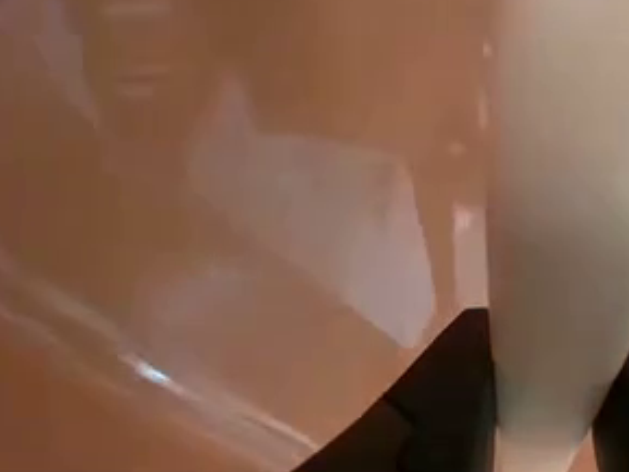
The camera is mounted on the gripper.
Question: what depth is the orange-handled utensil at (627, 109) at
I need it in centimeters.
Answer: It's about 5.9 cm away.

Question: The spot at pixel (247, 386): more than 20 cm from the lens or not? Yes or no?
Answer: no

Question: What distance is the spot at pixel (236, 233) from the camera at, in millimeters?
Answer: 152 mm from the camera.

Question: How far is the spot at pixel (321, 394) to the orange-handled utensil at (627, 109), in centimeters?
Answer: Approximately 12.5 cm.

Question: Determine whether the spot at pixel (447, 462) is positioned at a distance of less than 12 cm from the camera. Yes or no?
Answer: yes

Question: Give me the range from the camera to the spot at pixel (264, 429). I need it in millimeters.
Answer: I'd say 177 mm.

